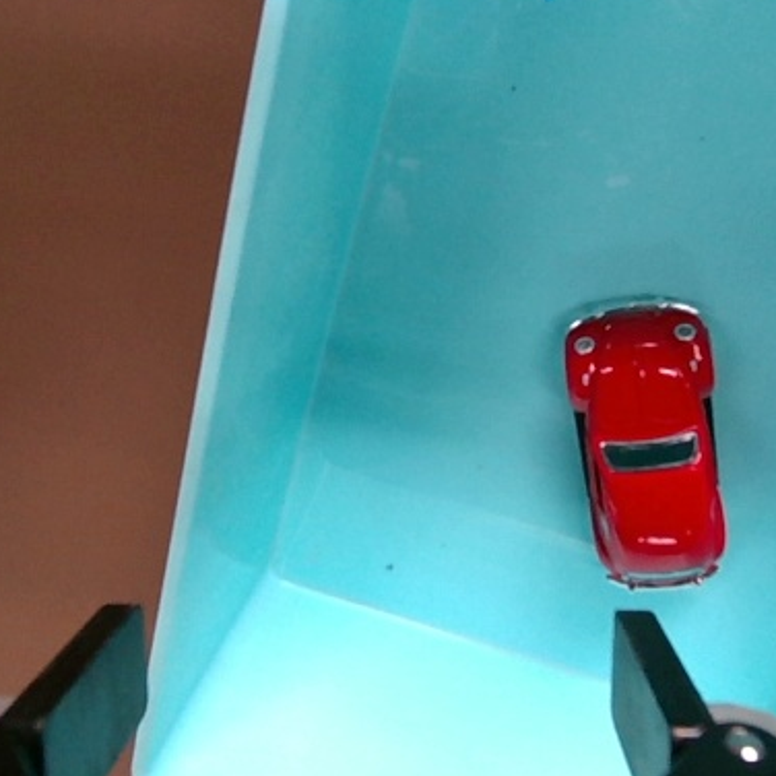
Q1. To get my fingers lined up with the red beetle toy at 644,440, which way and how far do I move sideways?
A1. Right: 7.9 centimeters

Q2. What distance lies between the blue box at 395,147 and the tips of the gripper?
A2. About 15.8 centimeters

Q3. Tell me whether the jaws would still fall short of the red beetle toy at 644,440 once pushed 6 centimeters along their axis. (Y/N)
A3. Y

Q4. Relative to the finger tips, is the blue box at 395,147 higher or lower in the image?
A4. Higher

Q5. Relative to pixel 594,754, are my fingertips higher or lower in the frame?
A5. Higher

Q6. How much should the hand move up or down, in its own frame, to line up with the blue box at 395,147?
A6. Up: 10.9 centimeters

